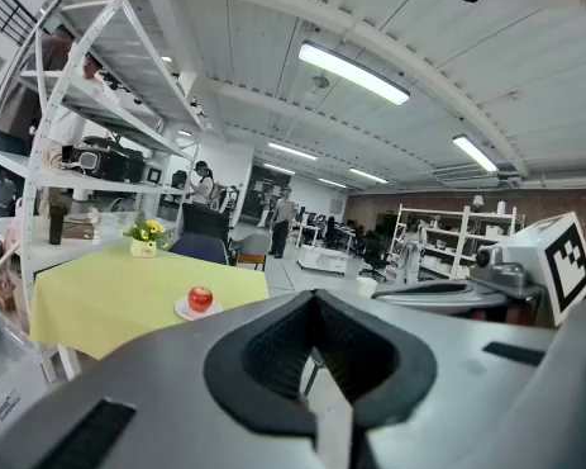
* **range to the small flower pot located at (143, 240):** 0.790 m
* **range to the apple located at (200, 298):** 0.571 m
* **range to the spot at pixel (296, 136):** 4.230 m
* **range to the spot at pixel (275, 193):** 5.351 m
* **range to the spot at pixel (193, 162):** 2.191 m
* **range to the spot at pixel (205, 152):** 5.091 m
